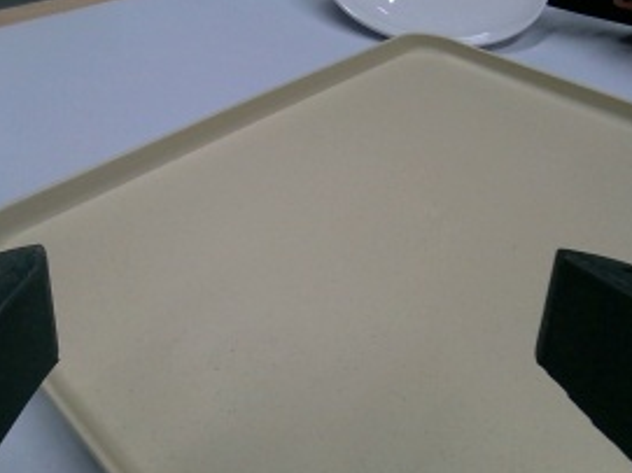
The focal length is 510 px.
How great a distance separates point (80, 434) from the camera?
14.3 centimetres

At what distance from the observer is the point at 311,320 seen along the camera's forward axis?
206 millimetres

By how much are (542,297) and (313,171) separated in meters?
0.127

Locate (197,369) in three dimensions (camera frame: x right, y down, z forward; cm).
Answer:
(-4.3, 4.8, 17.9)

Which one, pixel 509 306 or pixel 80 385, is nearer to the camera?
pixel 80 385

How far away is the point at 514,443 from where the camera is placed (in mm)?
181

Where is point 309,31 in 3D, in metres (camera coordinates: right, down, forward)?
(-0.008, -0.179, 0.442)

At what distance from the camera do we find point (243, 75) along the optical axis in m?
0.364

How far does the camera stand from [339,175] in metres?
0.283

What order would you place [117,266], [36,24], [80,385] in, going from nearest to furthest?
[80,385]
[117,266]
[36,24]

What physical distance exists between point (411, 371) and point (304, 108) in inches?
7.71

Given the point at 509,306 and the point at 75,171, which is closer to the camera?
the point at 509,306

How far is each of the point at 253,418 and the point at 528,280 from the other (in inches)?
5.70

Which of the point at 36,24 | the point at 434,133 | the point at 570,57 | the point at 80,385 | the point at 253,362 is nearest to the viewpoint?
the point at 80,385

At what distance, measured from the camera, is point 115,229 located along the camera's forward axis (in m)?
0.225

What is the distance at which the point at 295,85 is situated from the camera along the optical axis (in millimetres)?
331

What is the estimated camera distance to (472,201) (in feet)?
0.930

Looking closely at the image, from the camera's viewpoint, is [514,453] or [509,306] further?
[509,306]

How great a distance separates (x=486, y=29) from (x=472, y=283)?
0.313 m

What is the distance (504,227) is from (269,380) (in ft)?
0.504

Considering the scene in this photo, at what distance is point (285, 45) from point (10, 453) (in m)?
0.360

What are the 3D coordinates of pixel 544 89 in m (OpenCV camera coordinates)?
(0.159, -0.104, 0.381)

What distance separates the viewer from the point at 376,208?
0.267 m
